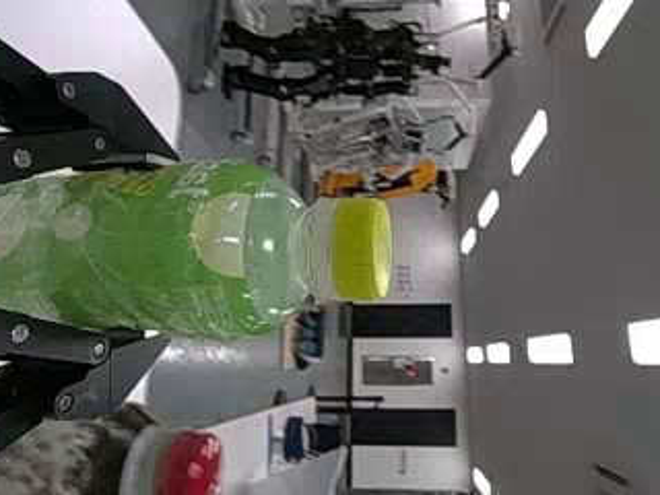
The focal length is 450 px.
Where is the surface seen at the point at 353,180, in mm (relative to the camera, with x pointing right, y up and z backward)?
(293, 806, -5355)

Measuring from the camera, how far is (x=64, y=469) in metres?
0.19

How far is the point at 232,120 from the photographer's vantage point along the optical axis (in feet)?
9.82

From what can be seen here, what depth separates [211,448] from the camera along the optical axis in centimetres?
21.0

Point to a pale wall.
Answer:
(425,234)

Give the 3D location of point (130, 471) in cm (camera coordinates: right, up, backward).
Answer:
(-8.5, -9.6, -19.6)

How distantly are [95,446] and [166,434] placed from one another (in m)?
0.03

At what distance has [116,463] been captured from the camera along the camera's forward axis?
0.20 m

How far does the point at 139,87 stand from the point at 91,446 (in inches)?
12.21

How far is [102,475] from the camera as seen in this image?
7.52 inches

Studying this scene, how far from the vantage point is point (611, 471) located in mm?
3095

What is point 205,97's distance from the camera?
264.2 cm

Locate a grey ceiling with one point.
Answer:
(592, 225)

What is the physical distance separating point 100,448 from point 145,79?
32.5 cm

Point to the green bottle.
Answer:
(166, 252)

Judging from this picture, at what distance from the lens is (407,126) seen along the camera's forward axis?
362.2 centimetres
